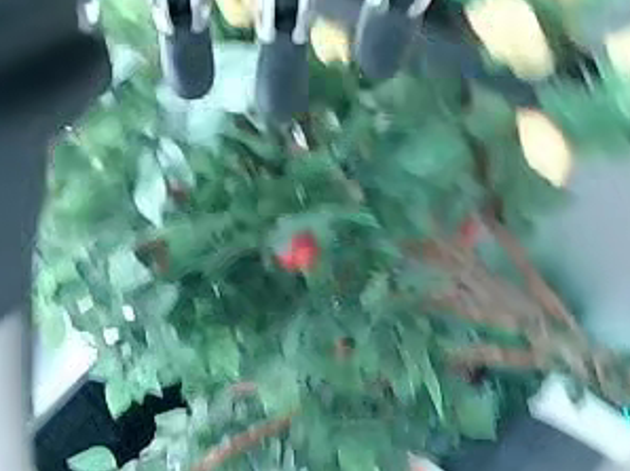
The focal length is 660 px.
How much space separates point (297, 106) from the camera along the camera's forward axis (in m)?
0.197

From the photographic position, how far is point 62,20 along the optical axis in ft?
0.188

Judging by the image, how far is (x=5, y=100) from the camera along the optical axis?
5.5cm

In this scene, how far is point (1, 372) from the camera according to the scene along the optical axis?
7.0cm

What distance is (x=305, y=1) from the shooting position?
0.522 feet
